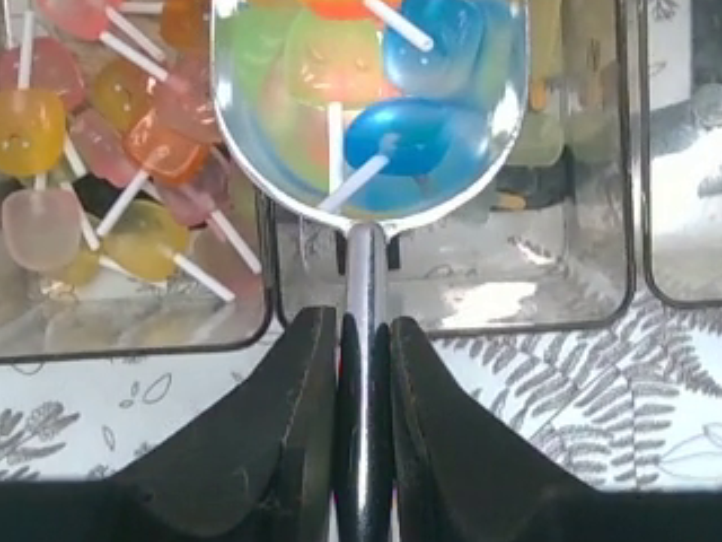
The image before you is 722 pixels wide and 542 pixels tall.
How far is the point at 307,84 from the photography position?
0.151m

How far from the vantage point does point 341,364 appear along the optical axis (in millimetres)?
134

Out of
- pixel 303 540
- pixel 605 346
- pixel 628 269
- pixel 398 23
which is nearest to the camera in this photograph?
pixel 303 540

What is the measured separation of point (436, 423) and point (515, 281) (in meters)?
0.159

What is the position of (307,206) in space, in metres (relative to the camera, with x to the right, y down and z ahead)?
(-0.009, -0.011, 0.151)

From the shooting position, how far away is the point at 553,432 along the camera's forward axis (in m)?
0.259

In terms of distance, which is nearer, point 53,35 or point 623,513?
point 623,513

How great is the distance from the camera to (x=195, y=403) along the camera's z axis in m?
0.259

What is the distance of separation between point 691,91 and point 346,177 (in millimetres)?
135

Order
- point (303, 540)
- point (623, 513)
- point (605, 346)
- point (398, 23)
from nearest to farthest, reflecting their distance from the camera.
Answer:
point (623, 513) < point (303, 540) < point (398, 23) < point (605, 346)

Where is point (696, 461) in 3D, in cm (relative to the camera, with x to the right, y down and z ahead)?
(9.8, 5.5, 25.9)

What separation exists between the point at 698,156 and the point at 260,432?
0.189 metres

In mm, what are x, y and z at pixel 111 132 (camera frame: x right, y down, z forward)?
(-65, -36, 231)

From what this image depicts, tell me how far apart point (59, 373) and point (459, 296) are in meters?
0.117

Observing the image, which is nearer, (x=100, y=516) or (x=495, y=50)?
(x=100, y=516)

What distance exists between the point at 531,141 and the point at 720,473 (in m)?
0.112

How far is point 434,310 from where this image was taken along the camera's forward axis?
0.829ft

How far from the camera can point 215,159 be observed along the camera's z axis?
9.27 inches

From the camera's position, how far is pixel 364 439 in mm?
126

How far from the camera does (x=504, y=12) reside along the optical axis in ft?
0.498

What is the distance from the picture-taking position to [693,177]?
246 millimetres

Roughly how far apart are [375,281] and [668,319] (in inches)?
5.49
